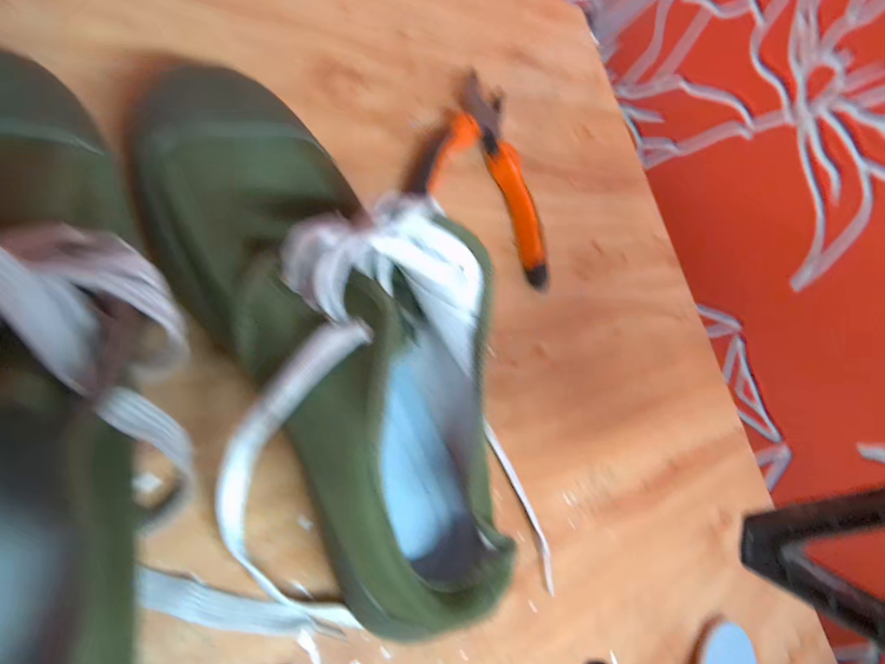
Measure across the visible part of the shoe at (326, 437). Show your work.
Actual size ≈ 21.2 cm
Edges: (313, 136), (335, 627)
Apparent size = √((335 - 313)² + (627 - 136)²) = 491 px
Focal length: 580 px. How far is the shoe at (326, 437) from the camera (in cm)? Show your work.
Distance from the camera = focal length × actual size / apparent size = 580 × 21.2 / 491 = 25.0 cm
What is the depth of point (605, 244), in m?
0.51
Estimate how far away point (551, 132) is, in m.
0.51
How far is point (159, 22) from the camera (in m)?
0.29
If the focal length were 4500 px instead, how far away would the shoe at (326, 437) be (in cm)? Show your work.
Distance from the camera = focal length × actual size / apparent size = 4500 × 21.2 / 491 = 194.3 cm
